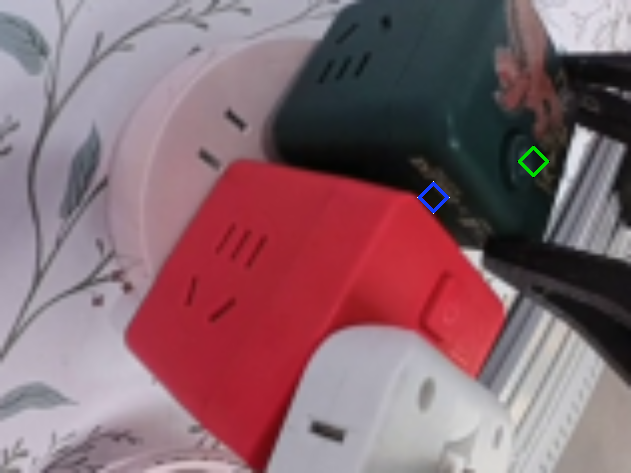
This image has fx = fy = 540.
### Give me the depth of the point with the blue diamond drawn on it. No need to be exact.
~12 cm.

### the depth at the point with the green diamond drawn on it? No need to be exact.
~12 cm.

